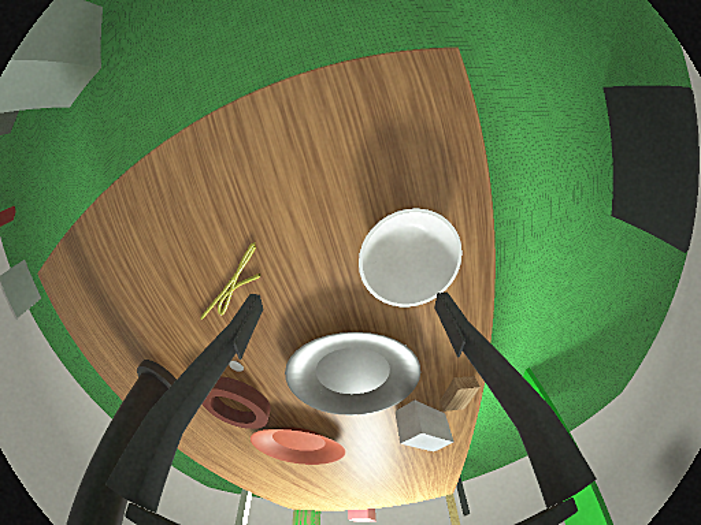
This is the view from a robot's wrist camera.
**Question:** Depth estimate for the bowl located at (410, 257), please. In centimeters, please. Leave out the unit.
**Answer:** 21.7

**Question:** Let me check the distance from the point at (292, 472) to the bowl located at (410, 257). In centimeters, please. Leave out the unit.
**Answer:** 64.6

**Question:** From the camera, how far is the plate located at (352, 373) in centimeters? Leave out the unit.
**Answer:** 28.0

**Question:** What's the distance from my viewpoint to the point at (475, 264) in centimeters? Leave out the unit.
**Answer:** 22.6

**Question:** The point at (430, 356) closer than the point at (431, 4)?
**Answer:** Yes.

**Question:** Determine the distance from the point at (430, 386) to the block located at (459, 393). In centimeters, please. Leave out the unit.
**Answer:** 4.3

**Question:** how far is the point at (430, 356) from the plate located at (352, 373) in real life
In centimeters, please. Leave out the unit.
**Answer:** 9.8

